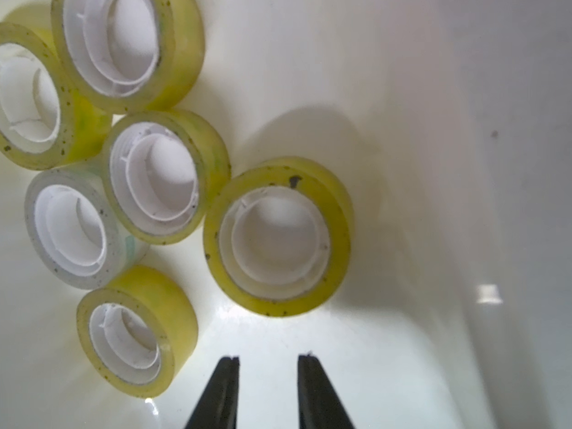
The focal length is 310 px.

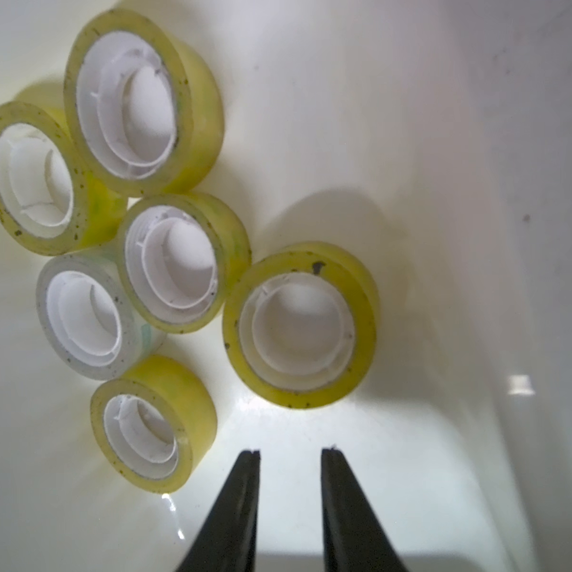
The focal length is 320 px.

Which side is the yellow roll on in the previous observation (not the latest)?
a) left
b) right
a)
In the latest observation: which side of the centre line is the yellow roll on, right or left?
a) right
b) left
b)
